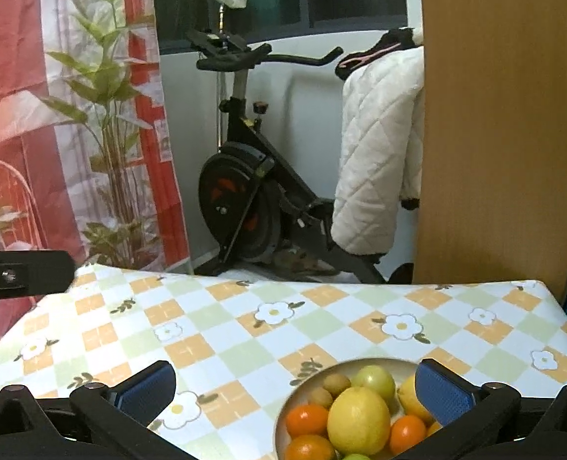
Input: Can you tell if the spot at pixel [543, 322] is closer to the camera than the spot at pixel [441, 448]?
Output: No.
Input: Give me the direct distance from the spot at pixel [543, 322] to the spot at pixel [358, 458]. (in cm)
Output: ~35.3 centimetres.
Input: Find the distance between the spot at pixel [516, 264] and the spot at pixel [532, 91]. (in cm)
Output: ~29.7 centimetres.
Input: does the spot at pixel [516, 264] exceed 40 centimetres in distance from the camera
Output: Yes.
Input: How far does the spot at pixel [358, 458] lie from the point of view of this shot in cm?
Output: ~25.3 centimetres.
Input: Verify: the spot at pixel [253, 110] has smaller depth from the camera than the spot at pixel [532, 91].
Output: No.
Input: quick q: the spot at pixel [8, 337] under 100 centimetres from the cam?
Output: Yes.
